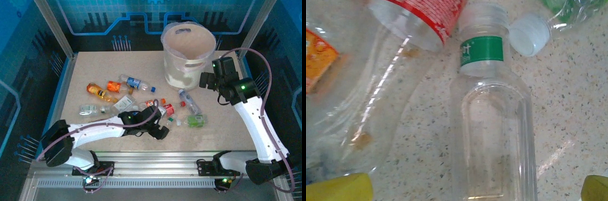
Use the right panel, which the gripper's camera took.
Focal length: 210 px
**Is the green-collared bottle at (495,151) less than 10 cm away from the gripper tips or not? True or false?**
true

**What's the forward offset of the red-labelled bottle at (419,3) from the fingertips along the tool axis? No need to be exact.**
Around 0.08 m forward.

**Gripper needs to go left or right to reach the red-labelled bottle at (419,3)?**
Should be left.

